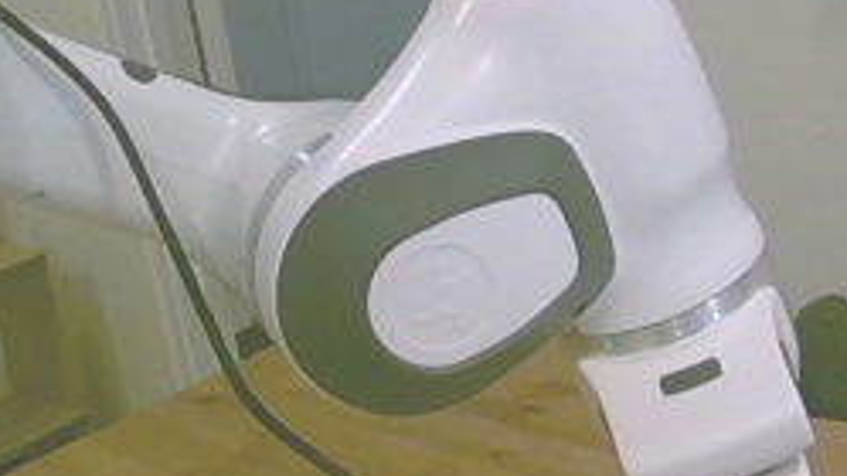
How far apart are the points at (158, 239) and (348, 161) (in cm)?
12.7
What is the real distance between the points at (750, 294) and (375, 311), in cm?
13.9
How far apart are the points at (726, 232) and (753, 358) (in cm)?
4.6
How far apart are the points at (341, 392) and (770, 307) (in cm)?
15.3
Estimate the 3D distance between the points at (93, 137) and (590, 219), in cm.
18.7
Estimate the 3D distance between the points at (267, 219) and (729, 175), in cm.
16.2
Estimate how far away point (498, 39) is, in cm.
43.6
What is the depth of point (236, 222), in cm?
48.6
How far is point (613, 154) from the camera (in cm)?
44.6
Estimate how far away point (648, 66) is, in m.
0.448
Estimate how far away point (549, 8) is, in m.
0.436
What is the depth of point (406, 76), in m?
0.443
